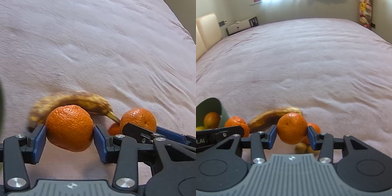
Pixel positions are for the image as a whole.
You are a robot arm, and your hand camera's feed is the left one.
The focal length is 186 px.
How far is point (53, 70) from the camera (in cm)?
34.3
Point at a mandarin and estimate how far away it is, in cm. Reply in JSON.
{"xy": [69, 131], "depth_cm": 14.5}
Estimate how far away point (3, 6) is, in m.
0.401
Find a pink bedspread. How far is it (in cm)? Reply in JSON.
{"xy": [71, 18], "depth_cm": 46.9}
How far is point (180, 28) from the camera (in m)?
0.896
